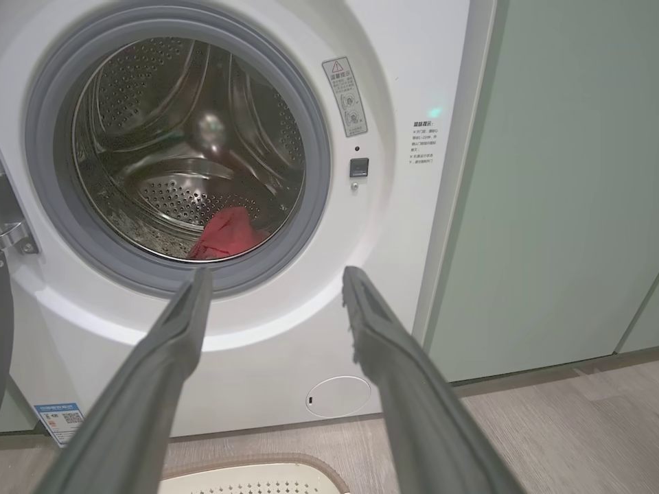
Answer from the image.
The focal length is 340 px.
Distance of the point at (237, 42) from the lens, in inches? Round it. About 12 inches.
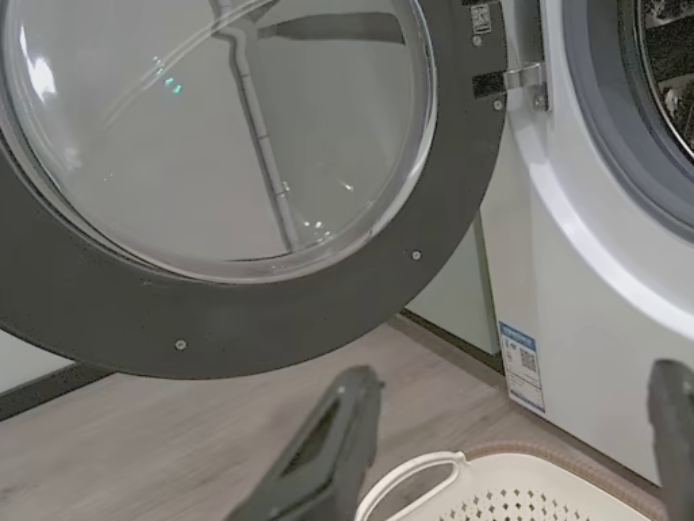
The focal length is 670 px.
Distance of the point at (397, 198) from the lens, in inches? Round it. About 23 inches.
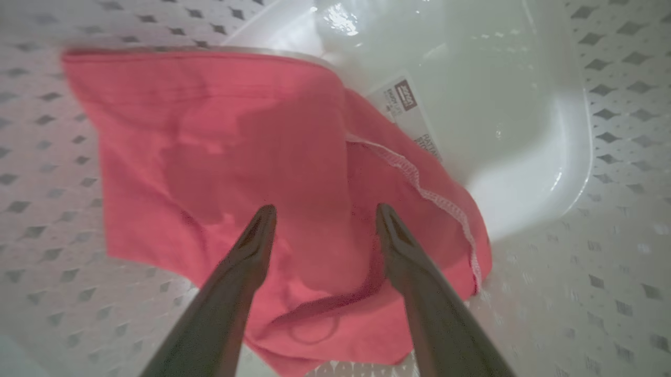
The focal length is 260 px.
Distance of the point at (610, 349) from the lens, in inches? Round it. About 4 inches.
